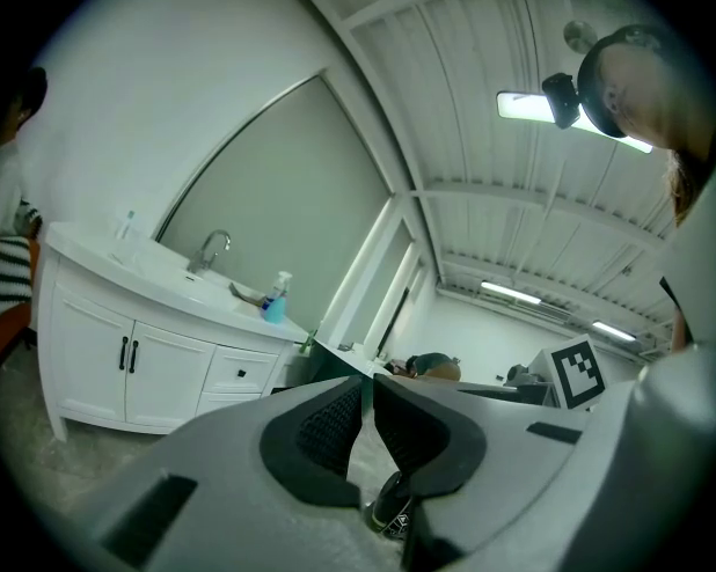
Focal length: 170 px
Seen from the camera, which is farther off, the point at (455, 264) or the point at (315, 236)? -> point at (455, 264)
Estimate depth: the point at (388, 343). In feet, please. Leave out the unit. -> 10.9
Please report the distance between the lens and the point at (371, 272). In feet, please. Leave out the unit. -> 6.6
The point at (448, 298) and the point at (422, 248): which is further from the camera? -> point at (448, 298)
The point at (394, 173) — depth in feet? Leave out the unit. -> 6.1
